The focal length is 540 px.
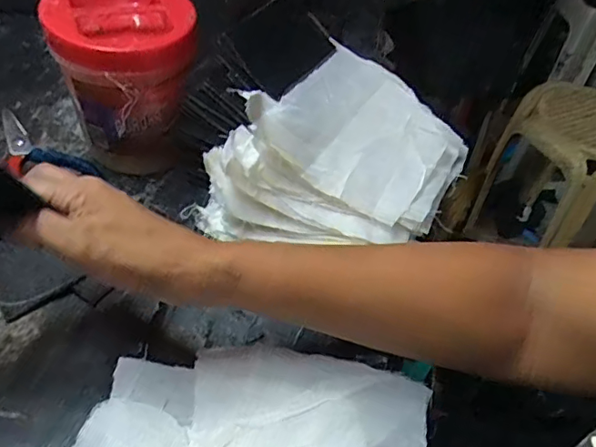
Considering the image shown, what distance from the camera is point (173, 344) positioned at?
15.20 inches

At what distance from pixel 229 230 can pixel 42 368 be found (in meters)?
0.17

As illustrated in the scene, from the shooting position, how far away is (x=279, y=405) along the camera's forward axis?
1.156 feet

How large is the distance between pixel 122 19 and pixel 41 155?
0.515 feet

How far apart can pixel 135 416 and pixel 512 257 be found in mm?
259

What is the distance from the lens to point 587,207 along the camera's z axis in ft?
3.98

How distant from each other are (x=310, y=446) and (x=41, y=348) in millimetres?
203

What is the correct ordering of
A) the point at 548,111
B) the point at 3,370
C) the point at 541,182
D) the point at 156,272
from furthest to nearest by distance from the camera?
the point at 541,182 > the point at 548,111 > the point at 3,370 > the point at 156,272

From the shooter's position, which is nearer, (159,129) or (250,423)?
(250,423)

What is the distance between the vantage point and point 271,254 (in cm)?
31.9

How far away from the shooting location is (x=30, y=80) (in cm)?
62.1

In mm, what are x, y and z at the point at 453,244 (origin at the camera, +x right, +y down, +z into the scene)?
(102, 14, 347)

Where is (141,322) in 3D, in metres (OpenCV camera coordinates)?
(-0.114, 0.073, 0.397)

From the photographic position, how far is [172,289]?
30.7cm

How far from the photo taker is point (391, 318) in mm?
332

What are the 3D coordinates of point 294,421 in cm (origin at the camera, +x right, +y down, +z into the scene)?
(-0.2, 12.8, 34.5)

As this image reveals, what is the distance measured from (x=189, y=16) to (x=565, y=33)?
1175 millimetres

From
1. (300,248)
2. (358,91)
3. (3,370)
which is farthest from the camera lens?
(358,91)

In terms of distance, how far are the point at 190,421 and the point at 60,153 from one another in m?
0.31

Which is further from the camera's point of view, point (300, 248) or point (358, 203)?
point (358, 203)

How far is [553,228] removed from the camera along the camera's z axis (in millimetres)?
1275

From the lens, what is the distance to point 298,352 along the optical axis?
0.38 meters

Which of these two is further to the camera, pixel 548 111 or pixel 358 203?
pixel 548 111
